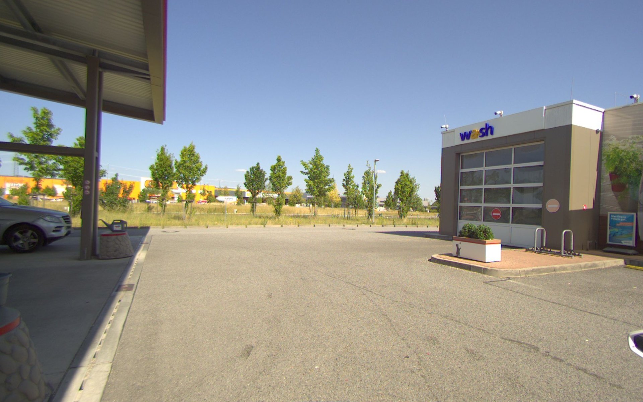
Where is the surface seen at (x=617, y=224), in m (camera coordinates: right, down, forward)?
(8.73, 0.62, 9.80)

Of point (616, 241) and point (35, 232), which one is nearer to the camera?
point (35, 232)

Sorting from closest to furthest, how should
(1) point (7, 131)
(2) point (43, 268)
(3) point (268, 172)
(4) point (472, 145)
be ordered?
1. (2) point (43, 268)
2. (4) point (472, 145)
3. (1) point (7, 131)
4. (3) point (268, 172)

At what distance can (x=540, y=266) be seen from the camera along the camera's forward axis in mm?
7133

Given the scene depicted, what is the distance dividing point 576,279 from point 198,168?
22148 mm

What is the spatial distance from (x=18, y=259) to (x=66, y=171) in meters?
18.3

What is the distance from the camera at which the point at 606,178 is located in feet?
34.5

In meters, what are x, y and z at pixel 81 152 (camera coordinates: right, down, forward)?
(-5.74, -1.15, 7.80)

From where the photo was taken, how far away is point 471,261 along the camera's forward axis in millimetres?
7350

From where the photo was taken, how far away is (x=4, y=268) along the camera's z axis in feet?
21.8

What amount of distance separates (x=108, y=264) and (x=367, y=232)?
10950 mm

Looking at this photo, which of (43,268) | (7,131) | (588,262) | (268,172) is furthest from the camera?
(268,172)

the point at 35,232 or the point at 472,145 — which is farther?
the point at 472,145

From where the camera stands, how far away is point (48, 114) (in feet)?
62.9

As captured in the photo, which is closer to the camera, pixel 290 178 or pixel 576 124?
pixel 576 124

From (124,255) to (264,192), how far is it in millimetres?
62544

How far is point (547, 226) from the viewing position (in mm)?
10432

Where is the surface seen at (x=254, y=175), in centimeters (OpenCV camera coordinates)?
(-686, -269, 3268)

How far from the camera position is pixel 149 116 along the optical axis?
13.4 m

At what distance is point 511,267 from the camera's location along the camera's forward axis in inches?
267

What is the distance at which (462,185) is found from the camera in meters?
13.7

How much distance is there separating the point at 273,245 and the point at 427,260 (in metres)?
4.80

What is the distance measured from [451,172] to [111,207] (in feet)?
93.2
